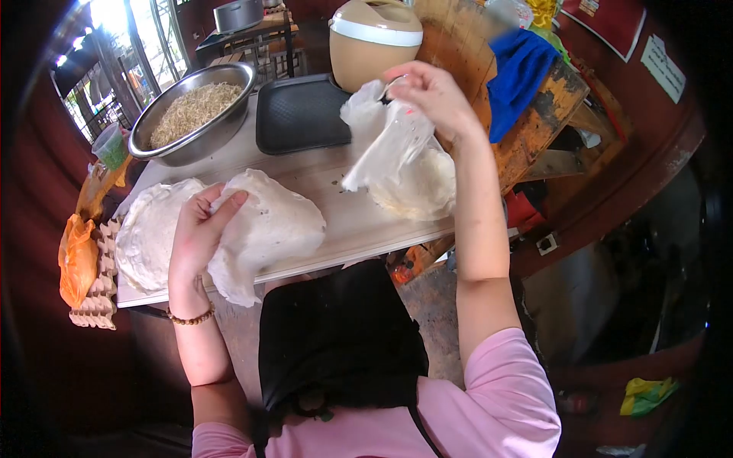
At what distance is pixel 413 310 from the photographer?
1.085 metres

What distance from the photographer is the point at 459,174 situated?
0.283m

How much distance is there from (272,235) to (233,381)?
0.253m

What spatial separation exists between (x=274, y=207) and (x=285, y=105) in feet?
1.451

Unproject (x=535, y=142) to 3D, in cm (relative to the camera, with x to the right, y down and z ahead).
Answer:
(28.0, -14.0, 28.1)

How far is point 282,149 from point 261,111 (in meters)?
0.189

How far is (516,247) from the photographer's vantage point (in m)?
1.058

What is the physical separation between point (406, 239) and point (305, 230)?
189 millimetres

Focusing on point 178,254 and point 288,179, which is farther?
point 288,179

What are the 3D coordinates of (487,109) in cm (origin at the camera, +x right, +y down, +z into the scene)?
(24.1, -23.0, 36.1)

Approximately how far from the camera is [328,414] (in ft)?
0.669

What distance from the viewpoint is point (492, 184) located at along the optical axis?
25.8cm

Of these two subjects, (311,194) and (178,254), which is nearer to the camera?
(178,254)

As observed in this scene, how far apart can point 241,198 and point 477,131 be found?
0.282 meters

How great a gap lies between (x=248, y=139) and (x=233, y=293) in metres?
0.395

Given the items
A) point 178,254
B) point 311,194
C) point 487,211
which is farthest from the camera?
point 311,194

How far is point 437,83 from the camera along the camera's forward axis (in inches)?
9.16

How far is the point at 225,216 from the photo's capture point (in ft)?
0.731

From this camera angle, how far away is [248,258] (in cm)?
28.3

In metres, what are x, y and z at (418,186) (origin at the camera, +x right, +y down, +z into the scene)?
(0.118, -0.089, 0.469)

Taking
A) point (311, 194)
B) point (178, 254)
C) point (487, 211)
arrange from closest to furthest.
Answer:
point (178, 254)
point (487, 211)
point (311, 194)

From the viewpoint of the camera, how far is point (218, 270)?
0.230m

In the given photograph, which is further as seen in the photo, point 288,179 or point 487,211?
point 288,179
